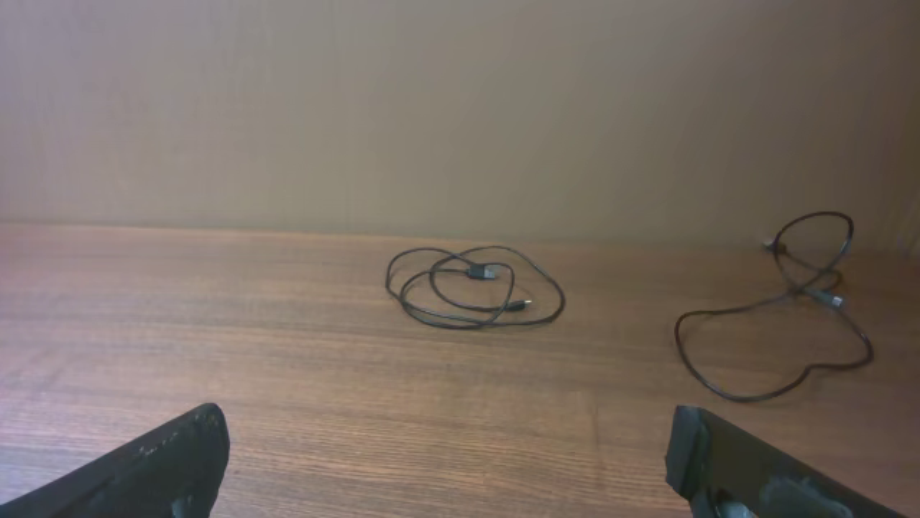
**Question:** Are my fingertips within 1.1 metres of the small plug at pixel column 480, row 272? Return a boolean.
**Answer:** true

